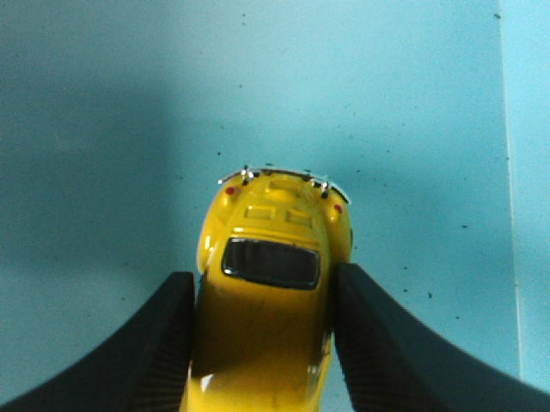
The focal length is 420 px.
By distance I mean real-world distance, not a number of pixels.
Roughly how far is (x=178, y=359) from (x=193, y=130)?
97 mm

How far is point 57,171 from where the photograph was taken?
0.168 m

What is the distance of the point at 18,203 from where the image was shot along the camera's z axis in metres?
0.168

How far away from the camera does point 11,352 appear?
16.7 centimetres

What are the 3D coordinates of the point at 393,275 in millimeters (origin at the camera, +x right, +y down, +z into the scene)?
(47, 35, 168)

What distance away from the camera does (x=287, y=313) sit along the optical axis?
0.103 meters

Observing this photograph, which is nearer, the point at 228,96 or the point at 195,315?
the point at 195,315

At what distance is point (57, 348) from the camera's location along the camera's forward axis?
0.547 ft

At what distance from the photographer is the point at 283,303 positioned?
104 millimetres

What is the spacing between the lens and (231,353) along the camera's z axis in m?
0.104

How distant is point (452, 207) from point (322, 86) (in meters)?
0.071

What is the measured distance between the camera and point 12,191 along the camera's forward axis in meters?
0.168

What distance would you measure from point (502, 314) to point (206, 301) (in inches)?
4.87

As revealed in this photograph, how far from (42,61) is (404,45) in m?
0.144

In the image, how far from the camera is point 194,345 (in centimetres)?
10.6

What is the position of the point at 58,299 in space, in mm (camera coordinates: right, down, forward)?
(-85, 44, 167)

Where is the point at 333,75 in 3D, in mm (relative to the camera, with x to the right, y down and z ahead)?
(23, -45, 169)

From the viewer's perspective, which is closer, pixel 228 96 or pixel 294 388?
pixel 294 388

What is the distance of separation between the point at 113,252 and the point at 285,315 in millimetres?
93

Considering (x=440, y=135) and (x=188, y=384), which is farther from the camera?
(x=440, y=135)
